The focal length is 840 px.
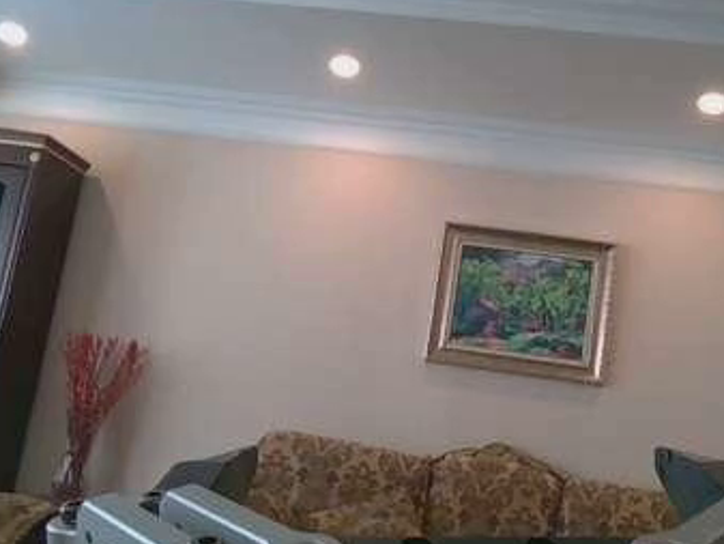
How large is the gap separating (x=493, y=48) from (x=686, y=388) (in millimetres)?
1694

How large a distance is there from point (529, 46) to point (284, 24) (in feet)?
3.15

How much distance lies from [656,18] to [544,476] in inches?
71.92

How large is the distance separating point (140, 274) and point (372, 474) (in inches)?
59.56

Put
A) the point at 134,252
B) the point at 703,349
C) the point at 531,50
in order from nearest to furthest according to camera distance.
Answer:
the point at 531,50 → the point at 703,349 → the point at 134,252

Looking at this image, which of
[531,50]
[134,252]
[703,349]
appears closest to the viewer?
[531,50]

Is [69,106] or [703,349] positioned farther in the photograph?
[69,106]

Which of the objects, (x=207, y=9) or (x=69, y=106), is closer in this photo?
(x=207, y=9)

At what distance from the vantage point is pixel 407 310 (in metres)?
3.87

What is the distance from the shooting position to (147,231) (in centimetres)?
413.6

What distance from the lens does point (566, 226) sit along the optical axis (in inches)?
150.92

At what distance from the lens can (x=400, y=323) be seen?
385.8 cm

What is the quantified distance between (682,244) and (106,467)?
2.81 metres

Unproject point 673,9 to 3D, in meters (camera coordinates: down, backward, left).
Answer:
(-0.920, -2.882, -1.092)

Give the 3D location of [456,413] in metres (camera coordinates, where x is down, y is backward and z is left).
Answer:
(0.633, -3.738, -0.423)

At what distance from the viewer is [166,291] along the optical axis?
13.313 ft

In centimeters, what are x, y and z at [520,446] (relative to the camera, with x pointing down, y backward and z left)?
(76.7, -366.8, -70.0)

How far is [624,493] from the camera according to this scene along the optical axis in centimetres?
330.1

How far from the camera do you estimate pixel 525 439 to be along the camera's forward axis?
3670 millimetres

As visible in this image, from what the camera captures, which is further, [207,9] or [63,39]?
[63,39]

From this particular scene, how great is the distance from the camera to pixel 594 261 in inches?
148.10

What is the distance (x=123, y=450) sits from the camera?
12.891 ft

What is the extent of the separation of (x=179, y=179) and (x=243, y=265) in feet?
1.81
